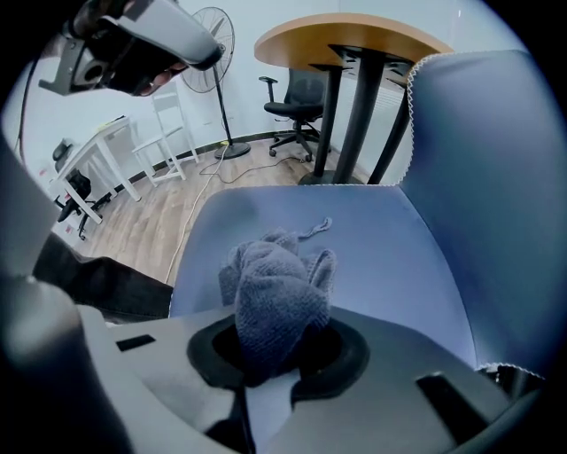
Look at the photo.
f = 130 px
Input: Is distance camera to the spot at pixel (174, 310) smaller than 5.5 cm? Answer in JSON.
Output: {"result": false}
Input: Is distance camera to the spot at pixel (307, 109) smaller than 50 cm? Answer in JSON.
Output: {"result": false}
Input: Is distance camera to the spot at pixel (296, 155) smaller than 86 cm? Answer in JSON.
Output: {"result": false}
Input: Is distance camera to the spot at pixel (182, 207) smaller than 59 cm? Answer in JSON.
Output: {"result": false}
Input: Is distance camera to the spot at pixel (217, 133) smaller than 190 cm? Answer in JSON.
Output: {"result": true}
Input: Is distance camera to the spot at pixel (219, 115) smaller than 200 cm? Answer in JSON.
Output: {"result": true}
